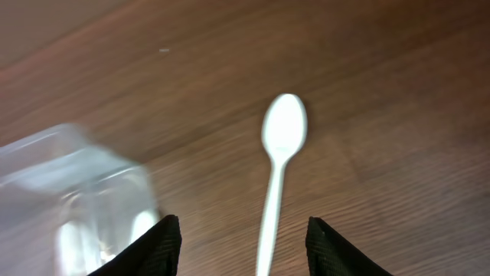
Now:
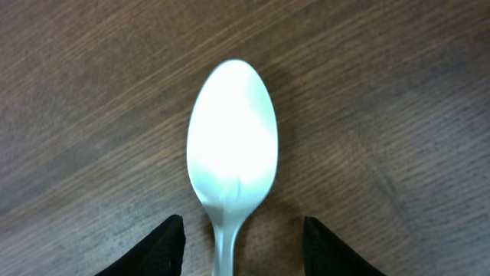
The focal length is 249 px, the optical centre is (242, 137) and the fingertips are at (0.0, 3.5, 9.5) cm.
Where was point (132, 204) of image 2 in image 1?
[232, 153]
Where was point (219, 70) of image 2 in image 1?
[282, 97]
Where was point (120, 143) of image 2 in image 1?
[227, 126]
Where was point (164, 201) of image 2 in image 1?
[248, 153]
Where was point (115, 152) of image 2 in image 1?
[224, 130]
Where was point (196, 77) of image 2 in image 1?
[268, 99]
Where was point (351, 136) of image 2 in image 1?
[335, 130]
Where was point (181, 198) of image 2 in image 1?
[256, 152]
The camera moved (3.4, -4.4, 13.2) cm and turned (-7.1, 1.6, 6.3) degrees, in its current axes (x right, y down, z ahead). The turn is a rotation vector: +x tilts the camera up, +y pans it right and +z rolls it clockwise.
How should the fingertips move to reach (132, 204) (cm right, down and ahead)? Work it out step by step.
Match in image 1: (232, 153)
Lens distortion: small
With the camera's turn undone = (232, 153) rotated by (7.1, -1.6, -6.3) degrees = (225, 124)
Parallax in x = 225 - 132 = 93 px
Pixels from centre = 225 - 242 = -17 px
Depth = (focal length · move right - pixels from centre · move ahead) / parallax = (249 · 3.4 - (-17) · 13.2) / 93 = (846.6 - (-224.4)) / 93 = 1071 / 93 = 11.5 cm
Right of the camera = (x - centre x) · depth / focal length = (132 - 242) · 11.5 / 249 = -5.1 cm
Down from the camera = (y - centre y) · depth / focal length = (204 - 137) · 11.5 / 249 = 3.1 cm
Offset = (right, down, depth) - fingertips = (-5.1, 3.1, 11.5) - (0.0, 3.5, 9.5) = (-5.1, -0.4, 2.0) cm
Between the fingers? no
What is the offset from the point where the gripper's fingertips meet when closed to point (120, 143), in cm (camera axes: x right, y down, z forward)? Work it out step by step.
Match in image 1: (227, 126)
Lens distortion: small
With the camera's turn undone = (227, 126) rotated by (7.1, -1.6, -6.3) degrees = (217, 97)
Parallax in x = 217 - 120 = 97 px
Pixels from centre = 217 - 242 = -25 px
Depth = (focal length · move right - pixels from centre · move ahead) / parallax = (249 · 3.4 - (-25) · 13.2) / 97 = (846.6 - (-330)) / 97 = 1176.6 / 97 = 12.1 cm
Right of the camera = (x - centre x) · depth / focal length = (120 - 242) · 12.1 / 249 = -5.9 cm
Down from the camera = (y - centre y) · depth / focal length = (143 - 137) · 12.1 / 249 = 0.3 cm
Offset = (right, down, depth) - fingertips = (-5.9, 0.3, 12.1) - (0.0, 3.5, 9.5) = (-5.9, -3.2, 2.6) cm
Between the fingers? no
